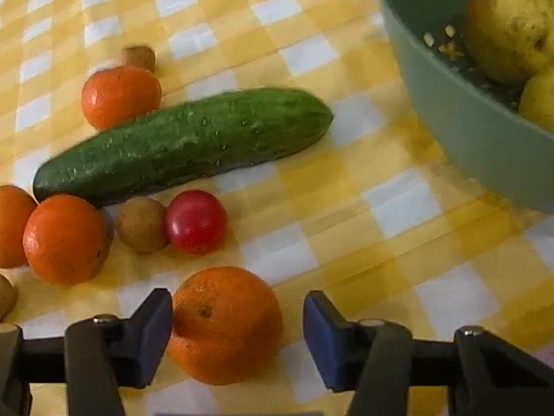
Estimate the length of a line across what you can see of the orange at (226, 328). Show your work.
Real size ≈ 4.0 cm
Edge pixels: (220, 385), (233, 266)
Size in the image = √((233 - 220)² + (385 - 266)²) = 120 px
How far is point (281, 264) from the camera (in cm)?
20.0
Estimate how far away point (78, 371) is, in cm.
7.4
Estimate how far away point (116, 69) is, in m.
0.242
